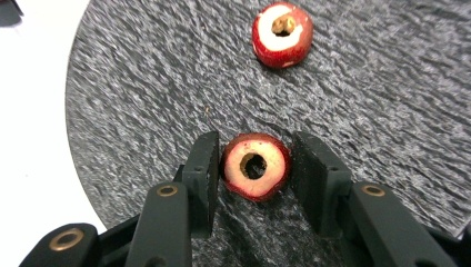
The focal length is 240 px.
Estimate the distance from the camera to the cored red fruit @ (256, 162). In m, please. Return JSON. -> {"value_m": 0.097}
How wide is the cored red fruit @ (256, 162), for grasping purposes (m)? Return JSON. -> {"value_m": 0.024}
